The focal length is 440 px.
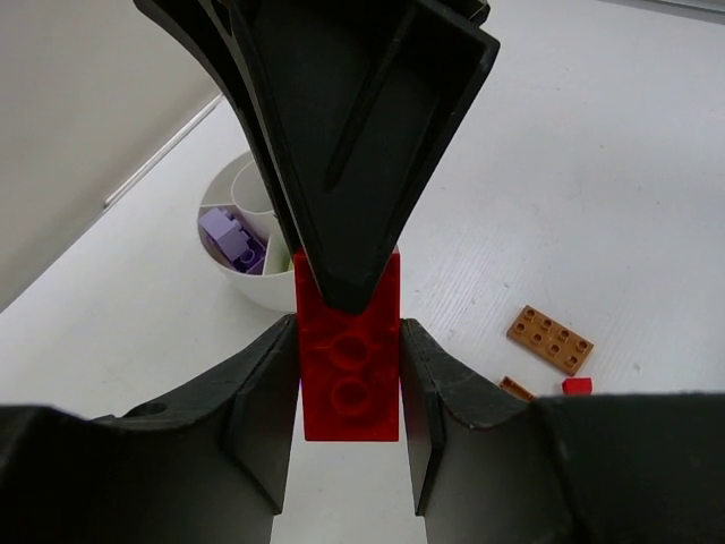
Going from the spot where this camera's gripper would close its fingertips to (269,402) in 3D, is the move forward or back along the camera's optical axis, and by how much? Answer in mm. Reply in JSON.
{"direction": "back", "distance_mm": 52}

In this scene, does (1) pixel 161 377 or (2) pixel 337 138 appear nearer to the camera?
(2) pixel 337 138

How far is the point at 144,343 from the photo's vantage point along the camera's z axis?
1.459ft

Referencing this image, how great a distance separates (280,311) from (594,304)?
0.927 ft

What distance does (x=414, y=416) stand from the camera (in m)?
0.101

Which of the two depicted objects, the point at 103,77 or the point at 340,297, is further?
the point at 103,77

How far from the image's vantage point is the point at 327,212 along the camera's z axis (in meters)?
0.120

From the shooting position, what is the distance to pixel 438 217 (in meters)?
0.460

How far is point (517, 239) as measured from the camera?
0.433m

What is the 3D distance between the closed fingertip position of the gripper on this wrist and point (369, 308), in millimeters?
16

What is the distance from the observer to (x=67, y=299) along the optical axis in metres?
0.490

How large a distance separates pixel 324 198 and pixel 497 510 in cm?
8.8

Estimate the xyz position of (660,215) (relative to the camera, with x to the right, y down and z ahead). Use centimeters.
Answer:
(28.2, -6.0, 41.9)

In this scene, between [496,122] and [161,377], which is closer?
[161,377]

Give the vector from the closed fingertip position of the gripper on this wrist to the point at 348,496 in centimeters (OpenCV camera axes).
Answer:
(-0.8, 15.6, 19.8)

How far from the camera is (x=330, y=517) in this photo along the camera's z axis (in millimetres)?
343

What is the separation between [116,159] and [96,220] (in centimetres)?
8.3

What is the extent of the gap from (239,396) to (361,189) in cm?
6.4

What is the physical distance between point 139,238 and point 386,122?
479 millimetres

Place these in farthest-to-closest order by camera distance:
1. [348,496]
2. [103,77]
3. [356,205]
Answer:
[103,77] > [348,496] > [356,205]

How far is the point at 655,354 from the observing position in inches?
14.20

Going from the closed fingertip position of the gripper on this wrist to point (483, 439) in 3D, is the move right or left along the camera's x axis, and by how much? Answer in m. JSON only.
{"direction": "right", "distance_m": 0.017}

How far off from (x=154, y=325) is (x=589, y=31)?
0.632 m

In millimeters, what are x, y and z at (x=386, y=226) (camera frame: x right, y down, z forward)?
(6, -15, 123)

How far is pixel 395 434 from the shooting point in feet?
0.472

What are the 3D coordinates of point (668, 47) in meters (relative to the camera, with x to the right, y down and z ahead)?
(0.363, -0.277, 0.526)

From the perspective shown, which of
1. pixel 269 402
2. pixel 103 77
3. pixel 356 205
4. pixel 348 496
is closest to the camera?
pixel 269 402
